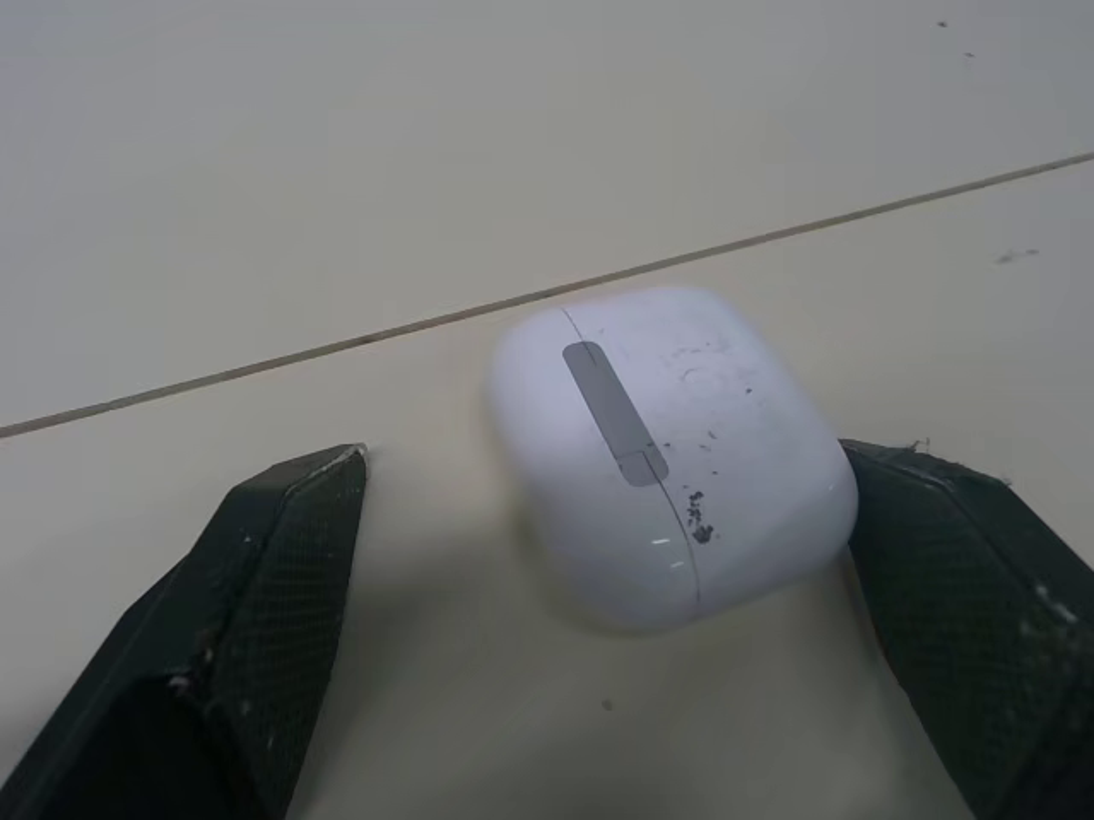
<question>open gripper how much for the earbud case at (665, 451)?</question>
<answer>43 mm</answer>
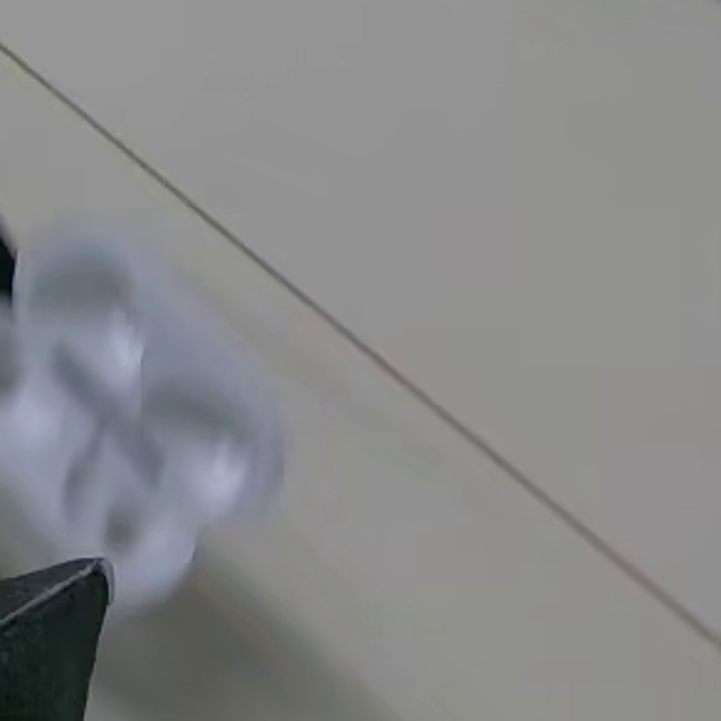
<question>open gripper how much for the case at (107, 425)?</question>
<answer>43 mm</answer>
